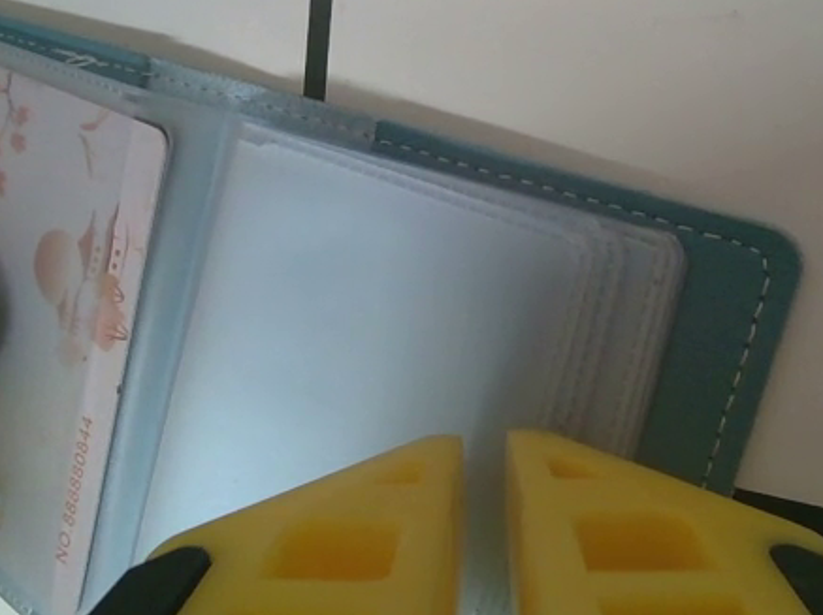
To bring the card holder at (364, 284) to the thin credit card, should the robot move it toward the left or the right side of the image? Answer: left
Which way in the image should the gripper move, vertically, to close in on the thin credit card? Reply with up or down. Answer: up
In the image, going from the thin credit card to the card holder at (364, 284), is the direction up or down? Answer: down
